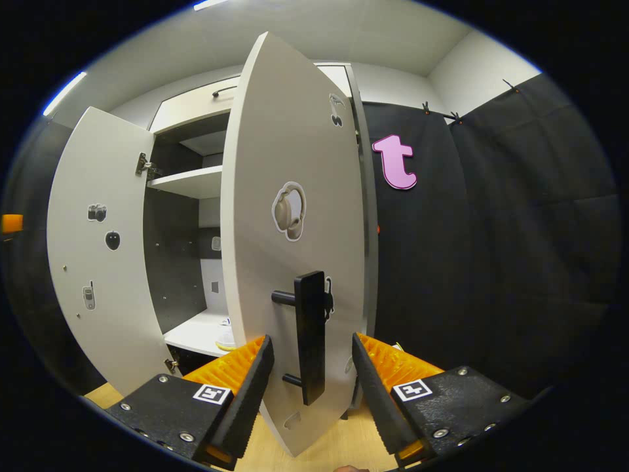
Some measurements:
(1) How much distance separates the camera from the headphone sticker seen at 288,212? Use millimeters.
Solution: 171 millimeters
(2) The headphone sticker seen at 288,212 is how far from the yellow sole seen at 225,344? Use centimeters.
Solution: 45.5 centimeters
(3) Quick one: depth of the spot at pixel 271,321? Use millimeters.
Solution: 147 millimeters
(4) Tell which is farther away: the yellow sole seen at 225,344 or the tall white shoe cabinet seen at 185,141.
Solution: The tall white shoe cabinet
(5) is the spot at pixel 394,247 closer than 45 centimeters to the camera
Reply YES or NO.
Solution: NO
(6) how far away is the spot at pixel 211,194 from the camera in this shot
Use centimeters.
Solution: 60.5 centimeters
